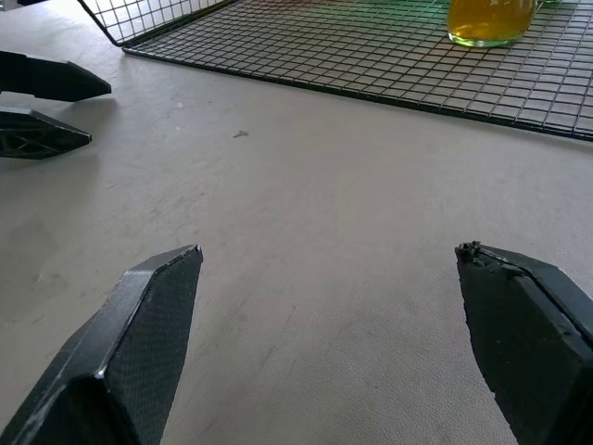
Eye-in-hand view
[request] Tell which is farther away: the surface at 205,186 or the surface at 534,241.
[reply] the surface at 205,186
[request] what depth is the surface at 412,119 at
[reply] ~200 millimeters
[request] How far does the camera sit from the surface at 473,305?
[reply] ~91 millimeters
